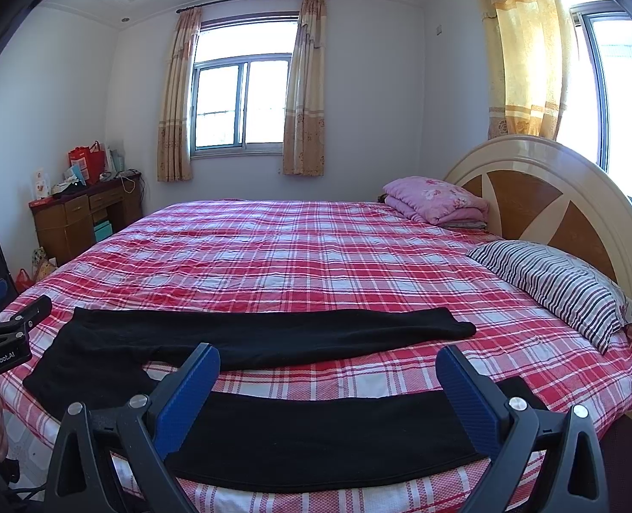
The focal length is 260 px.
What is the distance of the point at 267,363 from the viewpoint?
0.377m

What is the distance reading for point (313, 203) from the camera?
62.15 inches

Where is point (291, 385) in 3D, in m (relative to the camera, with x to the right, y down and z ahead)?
(-0.036, 0.184, 0.341)

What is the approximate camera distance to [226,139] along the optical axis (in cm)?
231.0

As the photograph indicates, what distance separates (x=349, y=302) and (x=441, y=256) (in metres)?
0.450

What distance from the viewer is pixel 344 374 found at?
35.4 cm

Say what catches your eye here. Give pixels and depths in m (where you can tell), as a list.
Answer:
- striped pillow (559,287)
- folded pink quilt (435,199): 1.188 m
- pants (260,338): 0.432 m
- round headboard (559,197)

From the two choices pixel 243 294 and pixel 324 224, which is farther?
pixel 324 224

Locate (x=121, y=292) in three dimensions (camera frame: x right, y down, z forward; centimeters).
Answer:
(-51.2, 8.6, 54.5)

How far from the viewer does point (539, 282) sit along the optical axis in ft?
1.765

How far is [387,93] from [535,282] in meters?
2.216

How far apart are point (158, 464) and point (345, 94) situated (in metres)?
2.583

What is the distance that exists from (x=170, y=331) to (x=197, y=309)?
0.091m

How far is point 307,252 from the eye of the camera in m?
0.820

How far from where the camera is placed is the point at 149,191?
234.1 cm

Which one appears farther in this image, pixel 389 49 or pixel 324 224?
pixel 389 49

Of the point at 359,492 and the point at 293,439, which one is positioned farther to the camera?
the point at 293,439

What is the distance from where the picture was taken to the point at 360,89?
206.0cm
